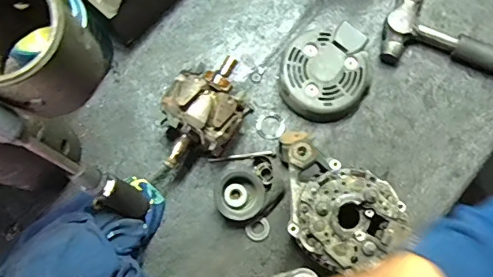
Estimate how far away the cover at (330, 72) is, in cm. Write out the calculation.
Endpoints: (324, 29), (324, 123)
Real span ≈ 11.5 cm
Apparent span = 123 - 29 = 94 px
Focal length ≈ 430 px
Depth = focal length · real span / apparent span = 430 · 11.5 / 94 = 52.6 cm
